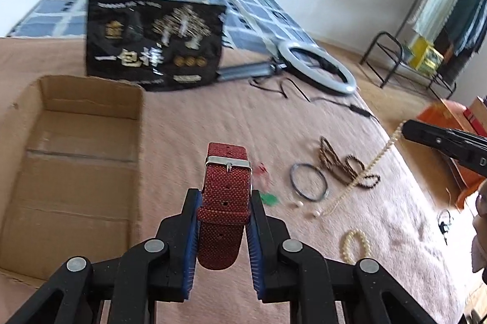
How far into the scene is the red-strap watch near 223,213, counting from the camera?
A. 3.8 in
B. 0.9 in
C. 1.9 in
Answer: A
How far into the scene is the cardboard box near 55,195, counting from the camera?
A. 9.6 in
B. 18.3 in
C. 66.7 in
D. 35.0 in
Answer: A
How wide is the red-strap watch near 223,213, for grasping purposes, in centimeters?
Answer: 1.9 cm
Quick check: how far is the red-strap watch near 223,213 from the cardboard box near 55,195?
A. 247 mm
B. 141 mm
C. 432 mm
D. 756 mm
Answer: A
